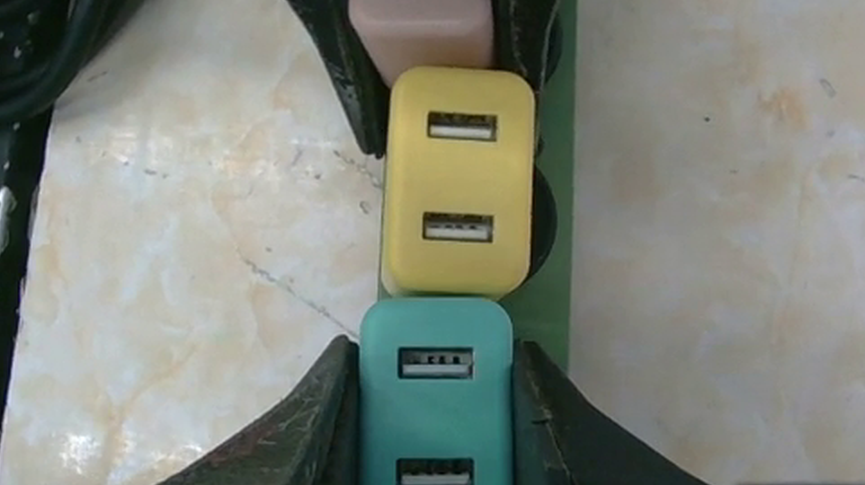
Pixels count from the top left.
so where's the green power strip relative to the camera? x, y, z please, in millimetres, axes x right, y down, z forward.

(16, 12, 174)

